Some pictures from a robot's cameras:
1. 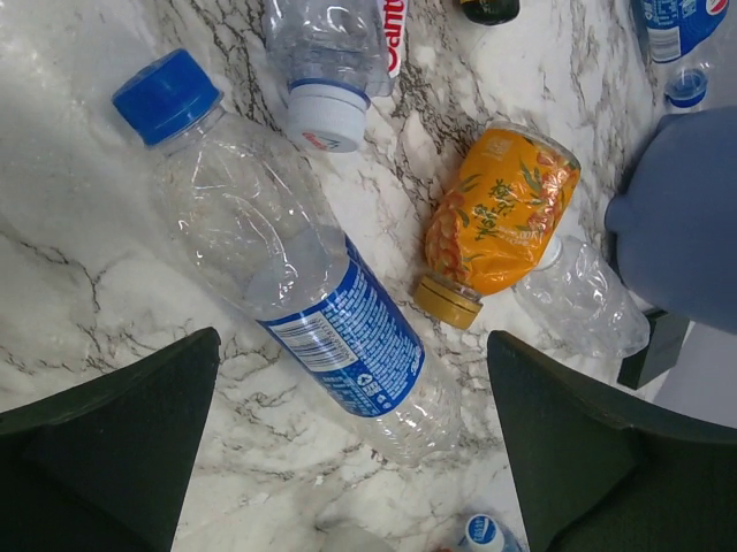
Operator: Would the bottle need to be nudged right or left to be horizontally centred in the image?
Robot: Right.
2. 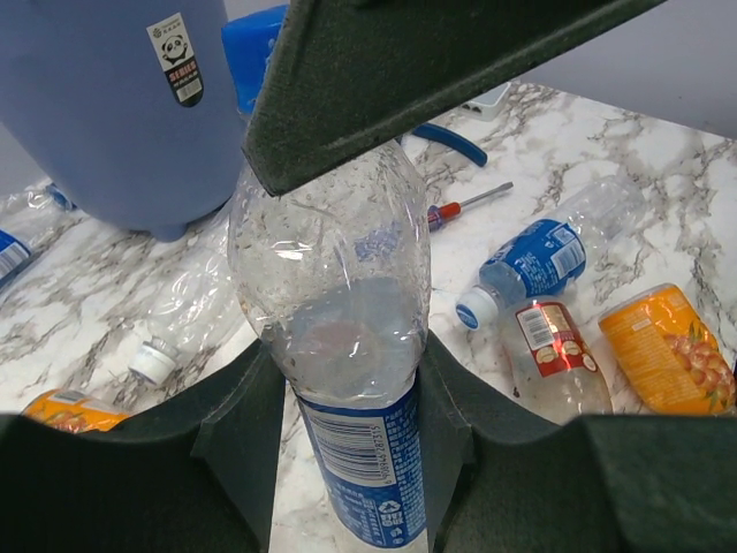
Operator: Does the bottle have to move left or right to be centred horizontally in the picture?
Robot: Left.
